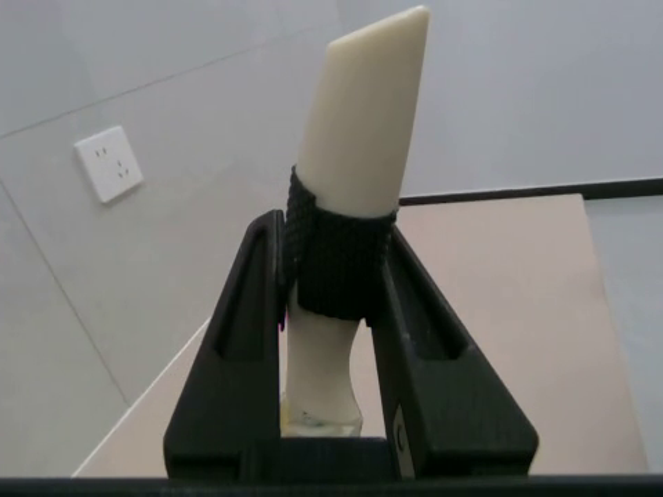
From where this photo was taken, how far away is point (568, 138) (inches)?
81 inches

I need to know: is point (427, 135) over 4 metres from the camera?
no

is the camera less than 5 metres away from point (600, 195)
yes

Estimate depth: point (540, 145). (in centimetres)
210 centimetres

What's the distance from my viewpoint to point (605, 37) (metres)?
1.87 metres

